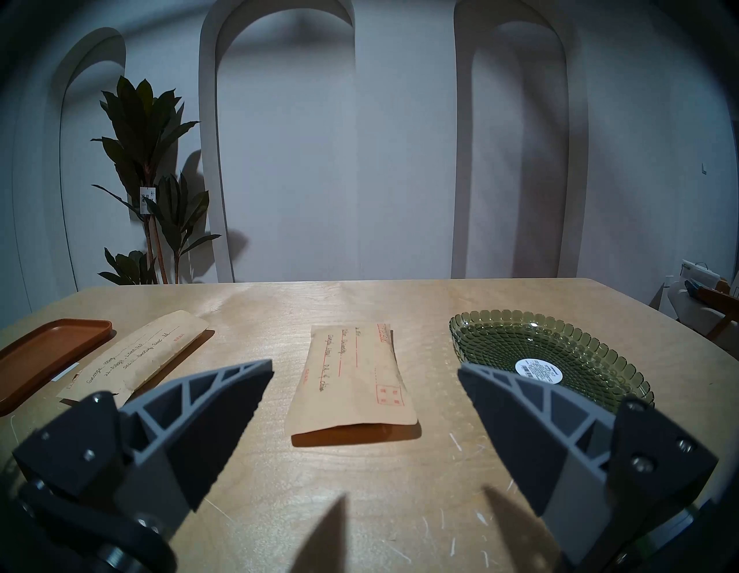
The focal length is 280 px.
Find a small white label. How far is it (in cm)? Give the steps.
Pixel: (542, 370)
Opposite edges: (516, 363), (562, 377)
Size in the image = √((562 - 516)² + (377 - 363)²) = 48 px
Real size ≈ 4.6 cm
Distance from the camera = focal length · real size / size in the image = 280 · 4.6 / 48 = 26.8 cm
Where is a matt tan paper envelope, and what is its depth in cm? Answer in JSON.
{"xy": [350, 383], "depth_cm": 22.3}
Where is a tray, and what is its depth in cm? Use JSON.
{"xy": [496, 339], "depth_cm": 31.8}
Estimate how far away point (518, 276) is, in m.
1.727
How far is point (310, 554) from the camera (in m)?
0.119
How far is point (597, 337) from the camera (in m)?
0.318
